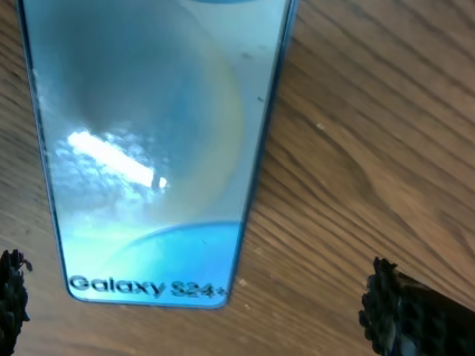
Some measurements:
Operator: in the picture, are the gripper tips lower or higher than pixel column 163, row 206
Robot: lower
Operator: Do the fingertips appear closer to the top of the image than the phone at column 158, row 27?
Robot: no
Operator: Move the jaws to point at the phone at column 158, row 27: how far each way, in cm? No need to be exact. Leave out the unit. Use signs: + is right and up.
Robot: -1, 6
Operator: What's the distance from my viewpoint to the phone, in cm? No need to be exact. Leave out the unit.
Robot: 10
